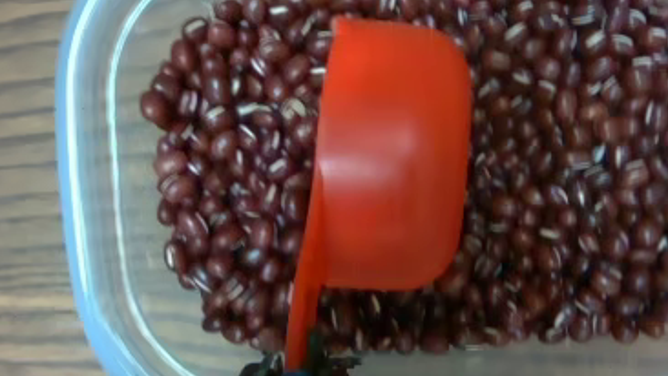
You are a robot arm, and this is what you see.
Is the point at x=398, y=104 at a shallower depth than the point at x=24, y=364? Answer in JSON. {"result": true}
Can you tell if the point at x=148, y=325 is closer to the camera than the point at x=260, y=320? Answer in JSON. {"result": false}
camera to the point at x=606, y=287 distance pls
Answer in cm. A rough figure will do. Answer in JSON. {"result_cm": 14}
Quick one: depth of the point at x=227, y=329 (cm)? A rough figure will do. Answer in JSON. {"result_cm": 15}
